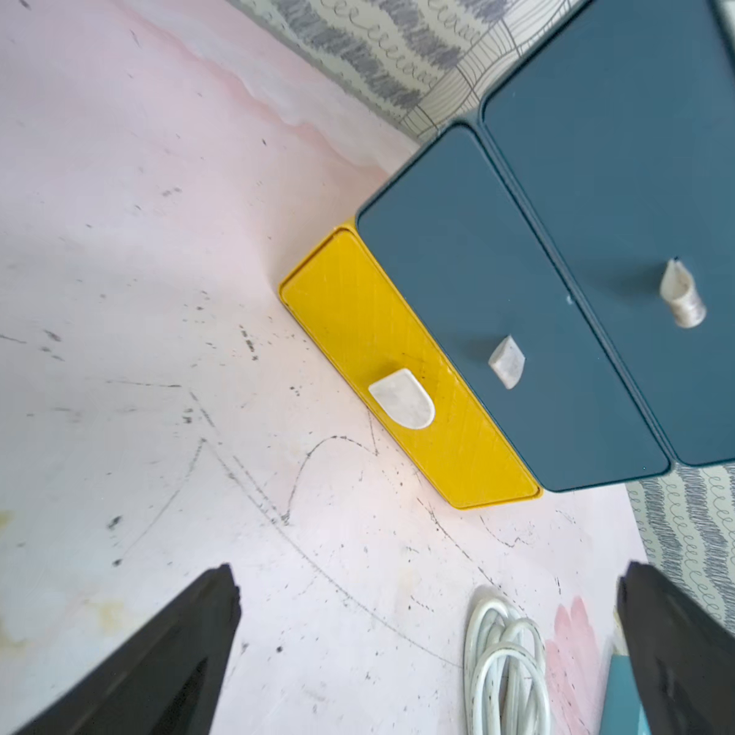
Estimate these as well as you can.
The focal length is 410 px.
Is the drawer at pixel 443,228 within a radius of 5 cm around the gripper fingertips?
no
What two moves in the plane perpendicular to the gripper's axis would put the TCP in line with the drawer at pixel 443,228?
right 0.6 cm, then up 5.4 cm
